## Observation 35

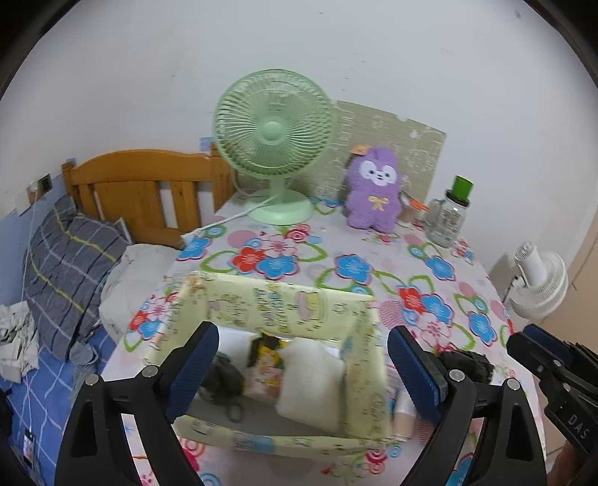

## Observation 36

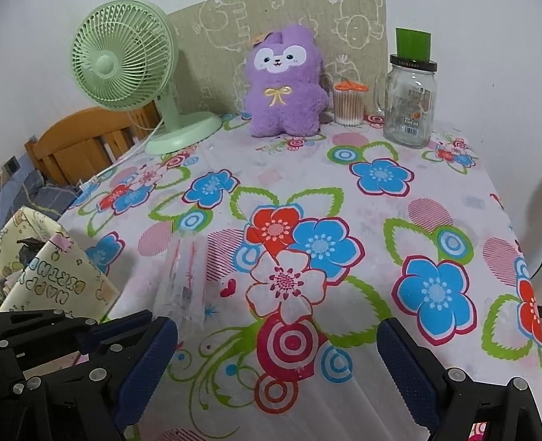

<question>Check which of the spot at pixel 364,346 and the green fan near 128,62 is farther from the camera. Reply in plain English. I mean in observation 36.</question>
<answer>Of the spot at pixel 364,346 and the green fan near 128,62, the one with the larger depth is the green fan near 128,62.</answer>
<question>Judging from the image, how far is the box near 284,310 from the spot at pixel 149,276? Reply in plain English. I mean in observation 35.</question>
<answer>The actual distance between the box near 284,310 and the spot at pixel 149,276 is close to 37.5 cm.</answer>
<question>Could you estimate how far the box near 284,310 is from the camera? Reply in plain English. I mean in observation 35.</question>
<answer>The camera sees the box near 284,310 at a depth of 24.4 cm.</answer>
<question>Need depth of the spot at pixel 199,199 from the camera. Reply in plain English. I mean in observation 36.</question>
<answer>From the look of it, the spot at pixel 199,199 is 32.1 cm from the camera.</answer>
